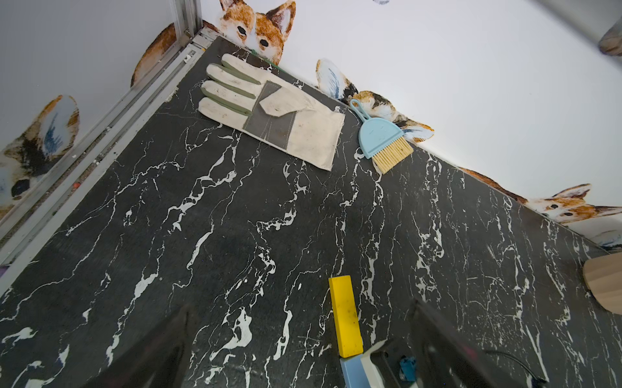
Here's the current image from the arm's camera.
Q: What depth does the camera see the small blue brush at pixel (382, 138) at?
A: 44.4 cm.
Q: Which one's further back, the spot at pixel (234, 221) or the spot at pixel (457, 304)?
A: The spot at pixel (457, 304).
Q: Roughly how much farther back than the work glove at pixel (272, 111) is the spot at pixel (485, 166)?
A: 12.2 cm.
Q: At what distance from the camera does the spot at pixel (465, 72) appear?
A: 37.2 cm.
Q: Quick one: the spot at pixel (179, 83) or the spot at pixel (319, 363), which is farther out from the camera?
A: The spot at pixel (179, 83).
